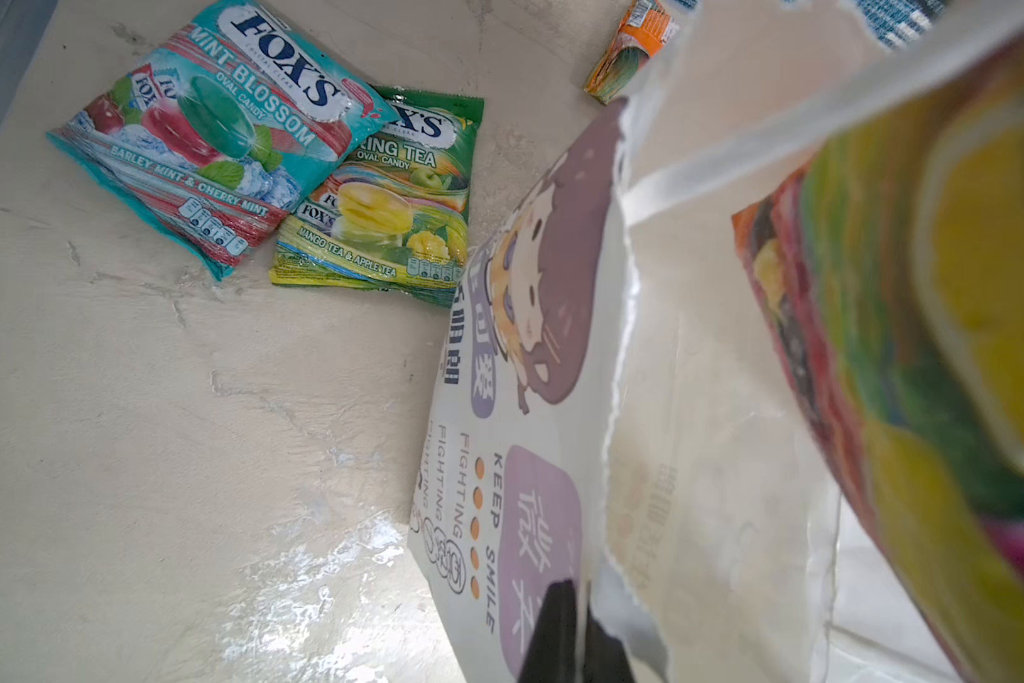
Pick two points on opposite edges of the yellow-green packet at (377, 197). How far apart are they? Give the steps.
Real size: about 14.9 cm
Edge pixels: (365, 288), (392, 89)
Size in pixels = sqrt((392 - 365)^2 + (288 - 89)^2) = 201 px
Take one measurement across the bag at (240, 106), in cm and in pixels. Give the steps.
Real size: about 15.5 cm
Edge pixels: (133, 209), (308, 42)
Size in pixels = sqrt((308 - 133)^2 + (209 - 42)^2) = 242 px
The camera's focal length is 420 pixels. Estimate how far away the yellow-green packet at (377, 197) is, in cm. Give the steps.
Distance from the camera = focal length * real size / size in pixels = 420 * 14.9 / 201 = 31.1 cm
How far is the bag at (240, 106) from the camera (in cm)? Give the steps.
Distance from the camera = focal length * real size / size in pixels = 420 * 15.5 / 242 = 26.9 cm
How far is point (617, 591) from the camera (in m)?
0.078
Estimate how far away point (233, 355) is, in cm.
28.7
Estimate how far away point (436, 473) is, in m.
0.208
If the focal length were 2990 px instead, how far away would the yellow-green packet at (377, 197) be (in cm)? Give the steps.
Distance from the camera = focal length * real size / size in pixels = 2990 * 14.9 / 201 = 221.6 cm
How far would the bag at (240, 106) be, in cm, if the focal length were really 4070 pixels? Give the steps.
Distance from the camera = focal length * real size / size in pixels = 4070 * 15.5 / 242 = 260.7 cm
